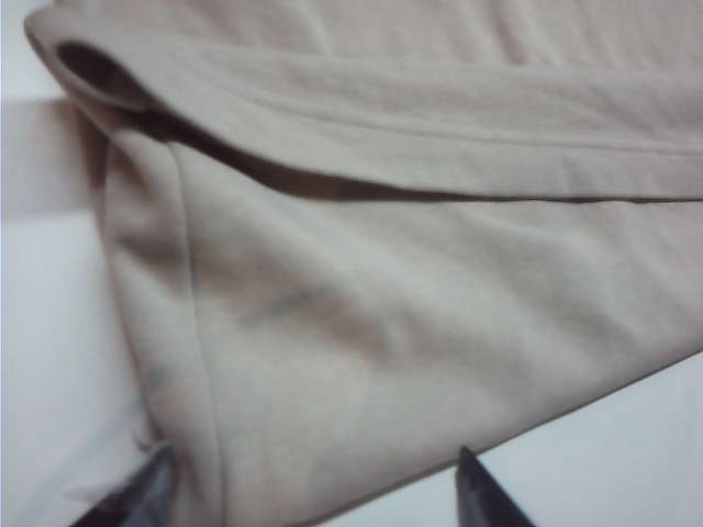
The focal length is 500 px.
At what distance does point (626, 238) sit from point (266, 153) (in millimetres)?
138

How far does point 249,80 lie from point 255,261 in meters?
0.054

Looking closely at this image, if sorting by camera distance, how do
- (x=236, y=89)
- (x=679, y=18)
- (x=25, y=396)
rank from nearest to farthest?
(x=25, y=396) → (x=236, y=89) → (x=679, y=18)

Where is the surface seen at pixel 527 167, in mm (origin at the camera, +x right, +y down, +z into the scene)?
(59, -34, 176)

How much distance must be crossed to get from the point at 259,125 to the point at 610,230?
5.20 inches

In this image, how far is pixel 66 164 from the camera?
126 millimetres

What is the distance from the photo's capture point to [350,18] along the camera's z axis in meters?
0.159

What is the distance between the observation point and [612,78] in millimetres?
202

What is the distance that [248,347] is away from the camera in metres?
0.131

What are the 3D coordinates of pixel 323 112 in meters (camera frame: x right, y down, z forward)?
(-0.011, -0.046, 0.151)

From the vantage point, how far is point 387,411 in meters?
0.143

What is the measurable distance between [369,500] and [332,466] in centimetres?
1.6

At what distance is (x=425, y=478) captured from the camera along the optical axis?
0.145 meters

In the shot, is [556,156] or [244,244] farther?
[556,156]

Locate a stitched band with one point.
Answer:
[166,331]

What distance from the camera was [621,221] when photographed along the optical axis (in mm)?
189

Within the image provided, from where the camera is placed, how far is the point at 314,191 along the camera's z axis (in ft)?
0.480
